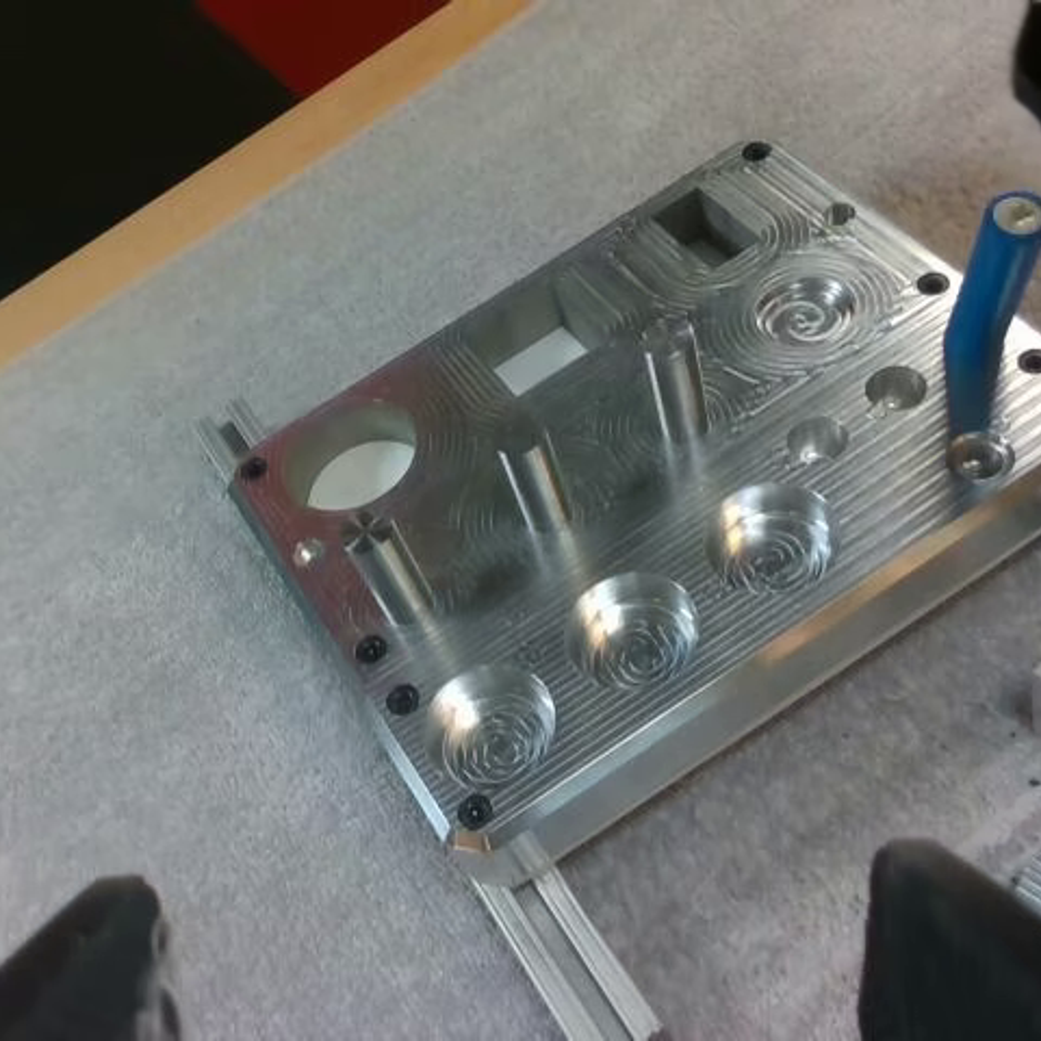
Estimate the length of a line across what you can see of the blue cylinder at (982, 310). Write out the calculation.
Real span ~ 1.8 cm
Opposite edges: (954, 302), (1012, 320)
Apparent span = sqrt((1012 - 954)**2 + (320 - 302)**2) = 61 px
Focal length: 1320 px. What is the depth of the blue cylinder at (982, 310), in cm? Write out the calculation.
Distance from the camera = focal length * real span / apparent span = 1320 * 1.8 / 61 = 39.0 cm
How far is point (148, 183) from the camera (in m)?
0.999
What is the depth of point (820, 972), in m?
0.387
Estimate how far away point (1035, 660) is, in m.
0.423
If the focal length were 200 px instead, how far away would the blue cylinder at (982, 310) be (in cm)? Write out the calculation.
Distance from the camera = focal length * real span / apparent span = 200 * 1.8 / 61 = 5.9 cm
